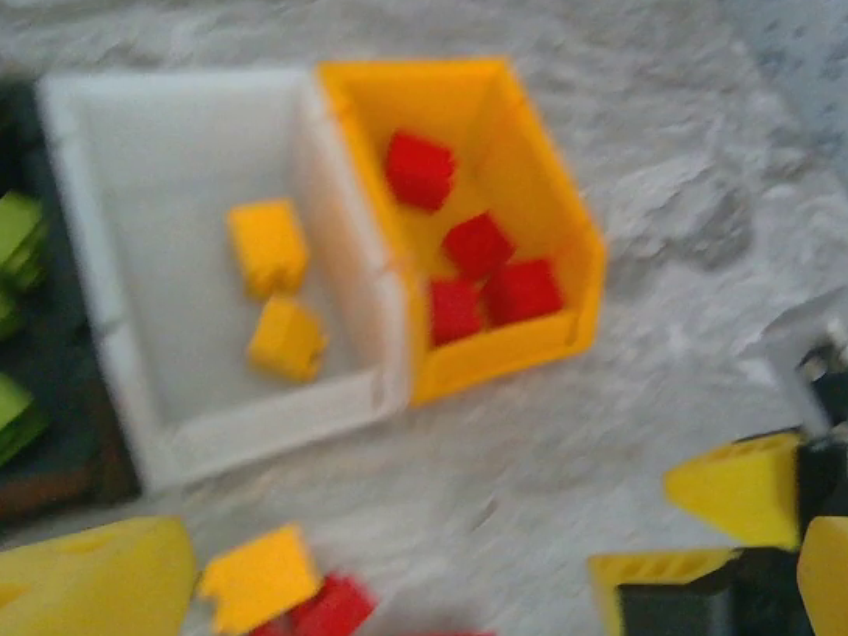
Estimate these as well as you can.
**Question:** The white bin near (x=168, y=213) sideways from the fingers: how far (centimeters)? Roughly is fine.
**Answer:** 18 cm left.

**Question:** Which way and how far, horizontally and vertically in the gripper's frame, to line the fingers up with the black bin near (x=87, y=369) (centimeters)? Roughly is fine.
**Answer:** 15 cm left, 4 cm down.

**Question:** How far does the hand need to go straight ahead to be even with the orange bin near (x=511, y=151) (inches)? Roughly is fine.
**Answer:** 12 in.

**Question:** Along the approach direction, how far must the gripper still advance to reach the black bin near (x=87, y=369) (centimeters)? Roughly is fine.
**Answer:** 12 cm.

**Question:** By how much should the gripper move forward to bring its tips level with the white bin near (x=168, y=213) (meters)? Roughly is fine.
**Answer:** 0.26 m.

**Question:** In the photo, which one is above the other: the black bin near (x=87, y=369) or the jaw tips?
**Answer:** The black bin near (x=87, y=369).

